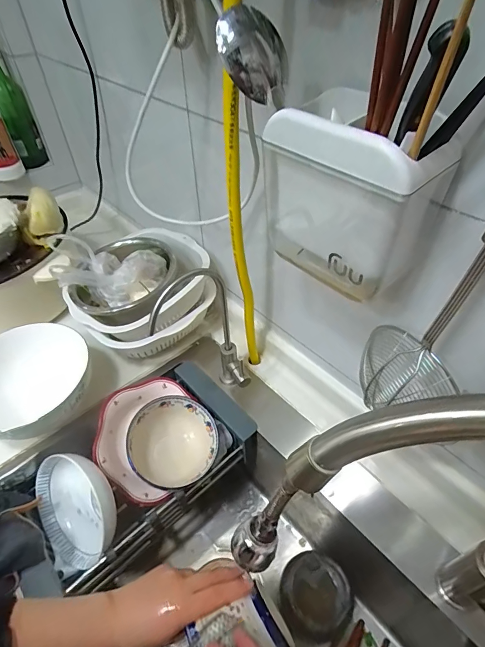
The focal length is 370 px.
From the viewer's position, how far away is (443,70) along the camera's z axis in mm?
204

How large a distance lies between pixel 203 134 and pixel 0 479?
0.572 metres

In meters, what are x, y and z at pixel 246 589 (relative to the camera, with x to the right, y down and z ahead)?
(0.004, 0.294, 0.412)

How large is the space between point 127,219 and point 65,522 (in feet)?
2.335

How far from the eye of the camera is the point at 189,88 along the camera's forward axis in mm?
517

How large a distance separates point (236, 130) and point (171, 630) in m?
0.512

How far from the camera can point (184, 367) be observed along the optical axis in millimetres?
693

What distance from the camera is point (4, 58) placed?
81.0cm

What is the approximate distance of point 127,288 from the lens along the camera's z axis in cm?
63.3

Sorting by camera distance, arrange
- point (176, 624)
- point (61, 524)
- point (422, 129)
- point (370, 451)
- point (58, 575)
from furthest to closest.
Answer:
point (61, 524), point (58, 575), point (176, 624), point (422, 129), point (370, 451)

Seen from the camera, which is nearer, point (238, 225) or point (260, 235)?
point (238, 225)

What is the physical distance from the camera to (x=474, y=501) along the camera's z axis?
480mm

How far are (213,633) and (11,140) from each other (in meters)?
1.012

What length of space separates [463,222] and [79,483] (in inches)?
25.01

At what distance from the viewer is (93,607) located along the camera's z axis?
37.6 cm

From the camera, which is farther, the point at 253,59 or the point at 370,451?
the point at 253,59

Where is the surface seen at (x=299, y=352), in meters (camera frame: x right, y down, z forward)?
(0.099, 0.051, 0.646)

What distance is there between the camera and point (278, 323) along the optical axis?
65.0 cm

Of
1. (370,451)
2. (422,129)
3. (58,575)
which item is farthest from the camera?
(58,575)

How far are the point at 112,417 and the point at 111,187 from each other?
70.2 cm

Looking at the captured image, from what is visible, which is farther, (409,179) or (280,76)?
(280,76)

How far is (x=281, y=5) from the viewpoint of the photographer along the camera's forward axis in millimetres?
342

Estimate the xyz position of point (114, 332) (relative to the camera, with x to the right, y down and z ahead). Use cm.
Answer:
(-20.6, 1.5, 59.7)
